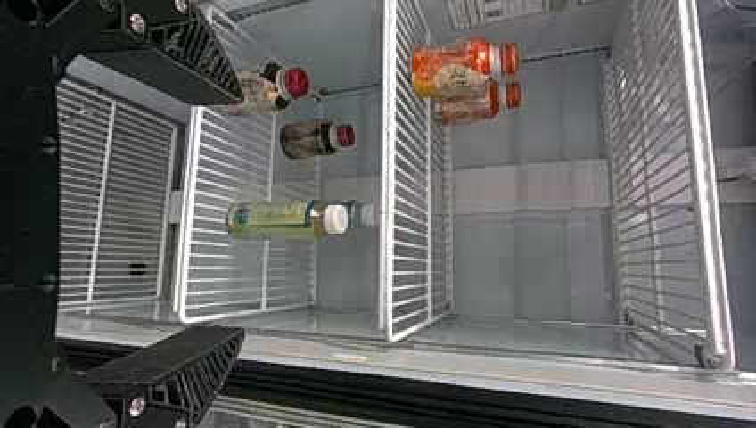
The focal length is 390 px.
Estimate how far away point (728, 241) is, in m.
0.589
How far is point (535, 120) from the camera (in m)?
0.708
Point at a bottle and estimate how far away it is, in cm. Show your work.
Location: (312, 138)
Endpoints: (280, 143), (353, 132)
Span in pixels = √((353 − 280)² + (143 − 132)²) = 74 px
Real span ≈ 13.1 cm
Distance = focal length × real span / span in pixels = 390 × 13.1 / 74 = 69.0 cm
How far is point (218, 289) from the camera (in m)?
0.573
